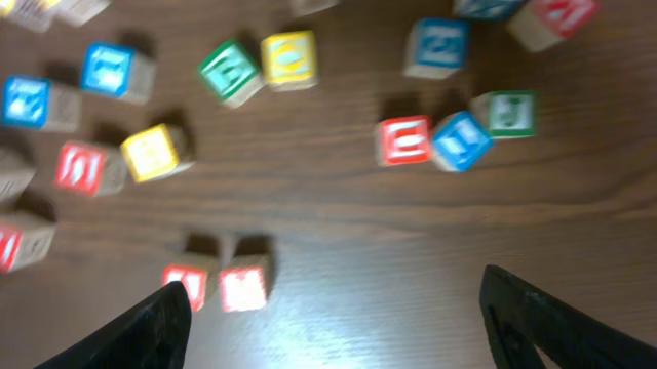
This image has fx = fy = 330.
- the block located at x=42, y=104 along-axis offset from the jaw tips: 15.5 cm.
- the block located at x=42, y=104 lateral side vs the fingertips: Left.
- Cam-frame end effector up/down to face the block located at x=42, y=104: Up.
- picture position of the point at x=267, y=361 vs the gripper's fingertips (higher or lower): Lower.
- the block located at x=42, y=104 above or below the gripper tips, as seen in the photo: Above.
